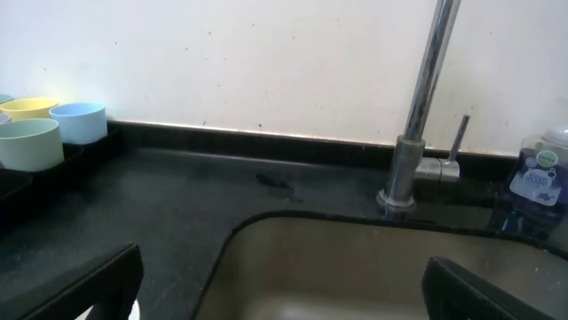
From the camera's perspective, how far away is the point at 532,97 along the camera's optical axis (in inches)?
17.49

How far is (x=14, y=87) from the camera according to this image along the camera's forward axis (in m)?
0.533

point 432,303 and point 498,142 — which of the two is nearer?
point 432,303

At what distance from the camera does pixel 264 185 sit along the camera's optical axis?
456mm

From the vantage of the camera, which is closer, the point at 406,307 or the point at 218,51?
the point at 406,307

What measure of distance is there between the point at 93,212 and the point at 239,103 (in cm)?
27.0

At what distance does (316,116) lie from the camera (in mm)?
496

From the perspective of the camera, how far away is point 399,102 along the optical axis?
0.470m

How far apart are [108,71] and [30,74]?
0.498 feet

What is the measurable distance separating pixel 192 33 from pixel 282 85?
16.5cm

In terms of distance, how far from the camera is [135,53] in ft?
1.580

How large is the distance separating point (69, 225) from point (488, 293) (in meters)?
0.426

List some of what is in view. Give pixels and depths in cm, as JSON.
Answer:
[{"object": "soap bottle", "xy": [537, 173], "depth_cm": 40.0}]

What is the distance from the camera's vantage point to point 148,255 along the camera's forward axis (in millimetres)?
319

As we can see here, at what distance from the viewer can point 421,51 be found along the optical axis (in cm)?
43.4

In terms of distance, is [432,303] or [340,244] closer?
[432,303]

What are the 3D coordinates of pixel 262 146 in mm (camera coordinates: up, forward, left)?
(29, 512, 36)

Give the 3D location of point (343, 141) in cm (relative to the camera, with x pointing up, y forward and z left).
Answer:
(3.6, 49.7, -10.3)
